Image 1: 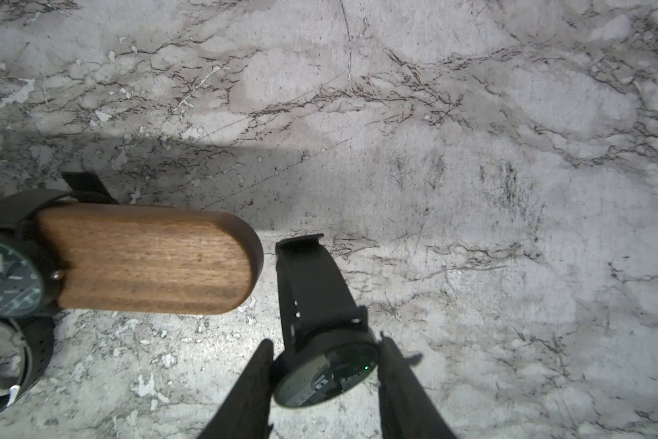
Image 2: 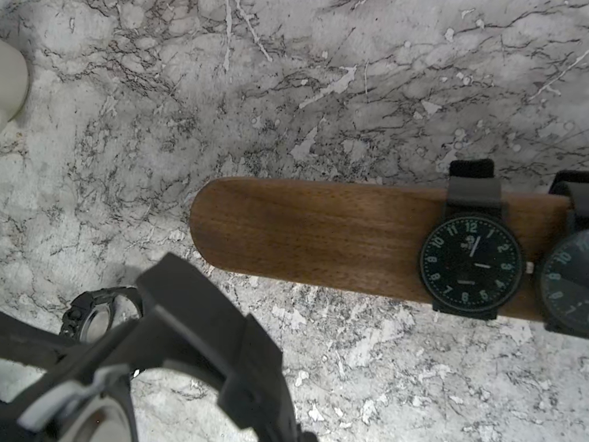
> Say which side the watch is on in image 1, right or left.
left
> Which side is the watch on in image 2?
right
